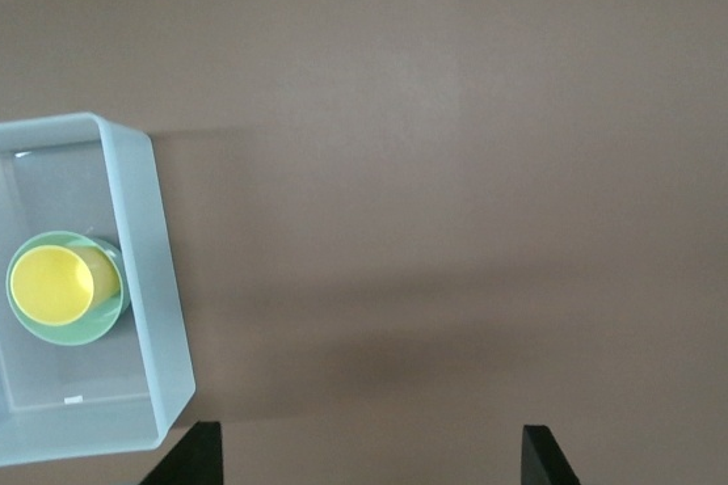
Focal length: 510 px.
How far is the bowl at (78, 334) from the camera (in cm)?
51.0
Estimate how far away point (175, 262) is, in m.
0.570
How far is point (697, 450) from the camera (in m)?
0.610
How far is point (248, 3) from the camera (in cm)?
52.5
